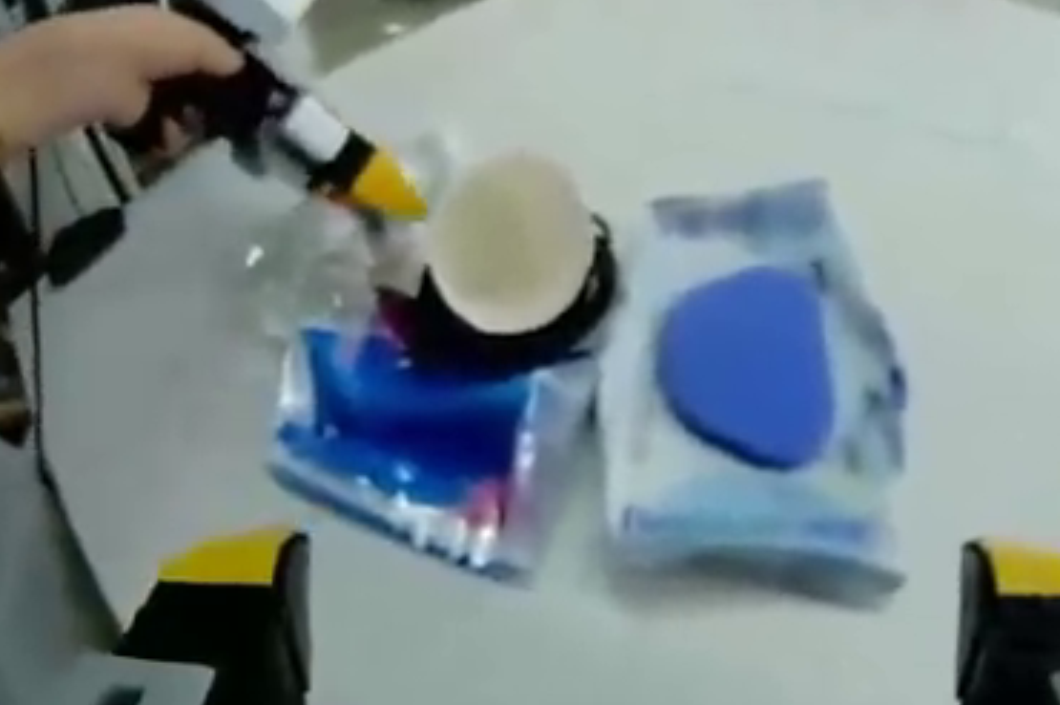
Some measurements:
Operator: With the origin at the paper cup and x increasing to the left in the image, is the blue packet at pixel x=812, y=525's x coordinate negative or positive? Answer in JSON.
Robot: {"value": "negative"}
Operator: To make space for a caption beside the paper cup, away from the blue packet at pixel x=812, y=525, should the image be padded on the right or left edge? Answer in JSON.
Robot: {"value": "left"}
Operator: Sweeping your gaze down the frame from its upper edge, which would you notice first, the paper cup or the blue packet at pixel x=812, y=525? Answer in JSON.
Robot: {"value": "the paper cup"}
